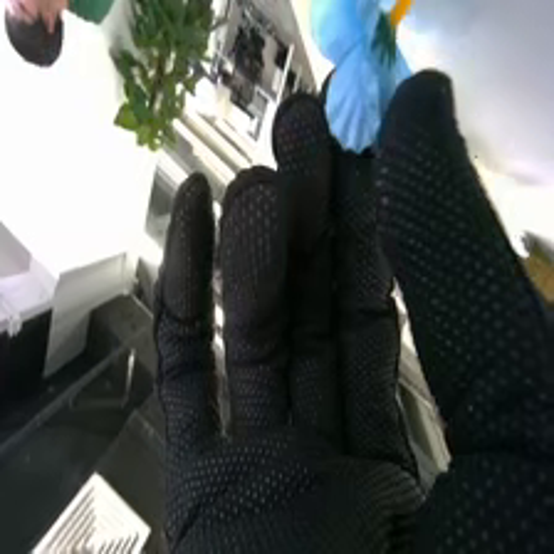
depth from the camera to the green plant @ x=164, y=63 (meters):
2.748
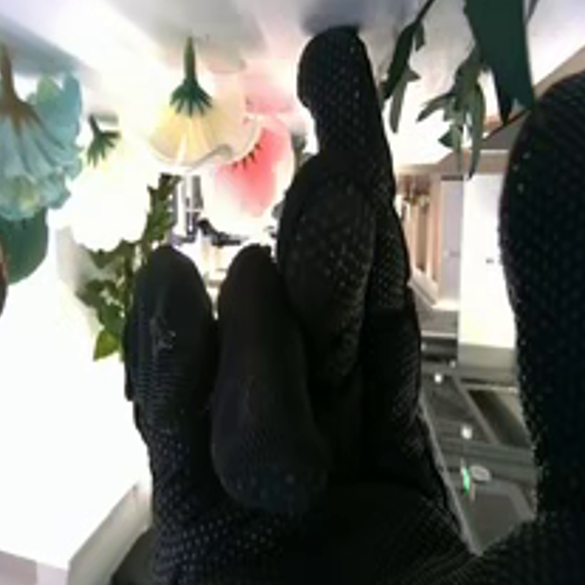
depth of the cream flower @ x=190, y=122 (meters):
0.107
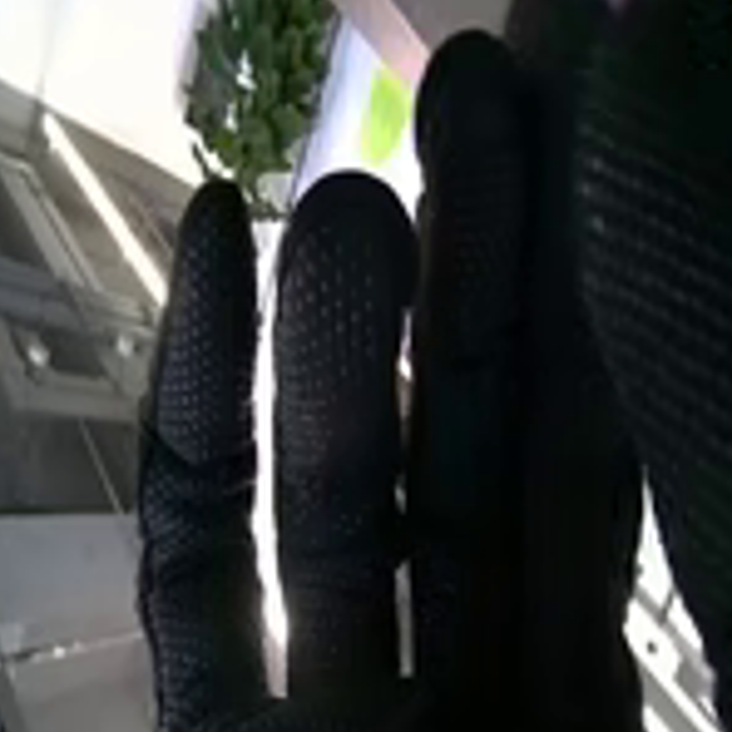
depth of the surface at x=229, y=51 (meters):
2.734
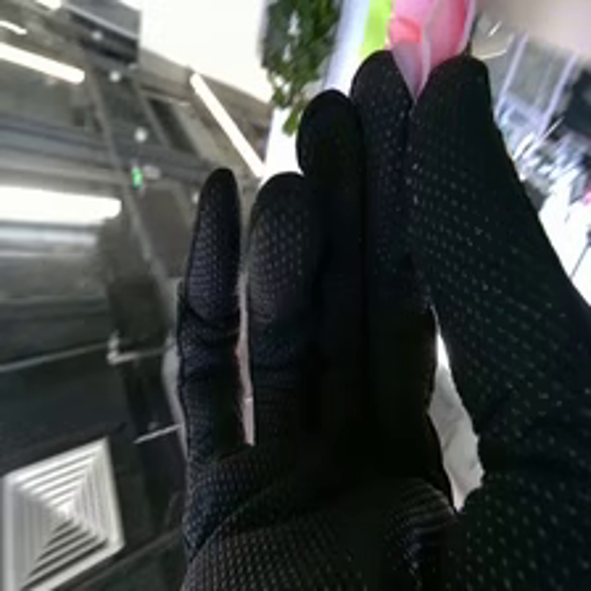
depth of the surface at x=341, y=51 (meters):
2.585
